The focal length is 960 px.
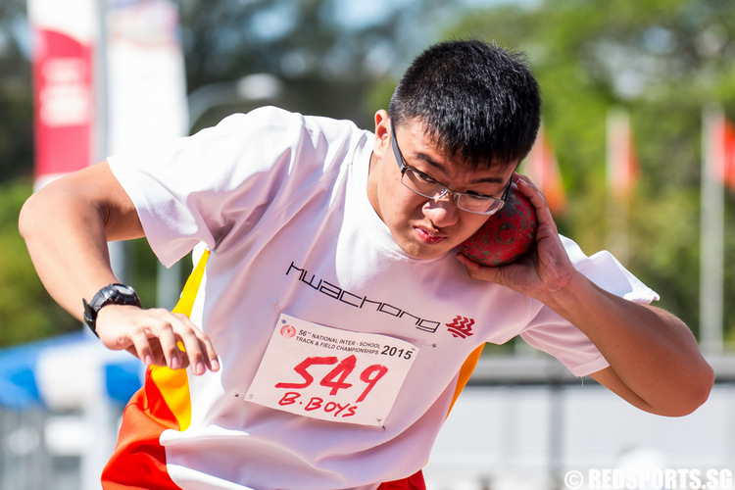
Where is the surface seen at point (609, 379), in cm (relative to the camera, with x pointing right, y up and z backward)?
(79, -44, -314)

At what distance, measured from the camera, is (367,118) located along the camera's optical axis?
44594 millimetres

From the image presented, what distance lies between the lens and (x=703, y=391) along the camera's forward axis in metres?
3.08

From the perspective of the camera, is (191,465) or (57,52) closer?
(191,465)

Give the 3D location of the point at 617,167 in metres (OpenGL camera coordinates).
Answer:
(7.55, 2.35, -29.00)

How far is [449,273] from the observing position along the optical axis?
2.83 meters

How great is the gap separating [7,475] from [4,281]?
1920 centimetres

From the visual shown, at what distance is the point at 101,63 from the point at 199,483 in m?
5.24

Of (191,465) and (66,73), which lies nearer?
(191,465)

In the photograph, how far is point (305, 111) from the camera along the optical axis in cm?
4394

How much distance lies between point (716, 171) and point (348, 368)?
24428 millimetres

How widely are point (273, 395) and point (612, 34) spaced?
3986cm

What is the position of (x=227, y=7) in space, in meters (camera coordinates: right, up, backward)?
(-6.56, 11.16, -45.16)

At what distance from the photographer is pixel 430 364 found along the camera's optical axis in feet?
9.47

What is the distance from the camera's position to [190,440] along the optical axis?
2752mm

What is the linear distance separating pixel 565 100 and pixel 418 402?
38.0m

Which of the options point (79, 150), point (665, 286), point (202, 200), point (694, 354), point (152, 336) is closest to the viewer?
point (152, 336)

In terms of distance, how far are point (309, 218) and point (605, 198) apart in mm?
29635

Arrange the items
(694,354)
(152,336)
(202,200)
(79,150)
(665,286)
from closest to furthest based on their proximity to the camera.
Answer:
(152,336) < (202,200) < (694,354) < (79,150) < (665,286)

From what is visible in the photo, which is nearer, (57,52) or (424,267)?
(424,267)

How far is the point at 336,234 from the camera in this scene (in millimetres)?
2695

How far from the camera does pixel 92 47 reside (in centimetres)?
736

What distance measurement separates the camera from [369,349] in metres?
2.75
